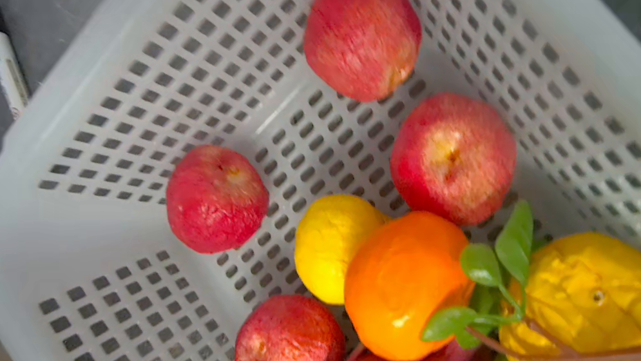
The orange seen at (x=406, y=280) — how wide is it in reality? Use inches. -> 1.7 in.
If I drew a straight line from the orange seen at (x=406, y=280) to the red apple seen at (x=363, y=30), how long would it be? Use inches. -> 4.1 in.
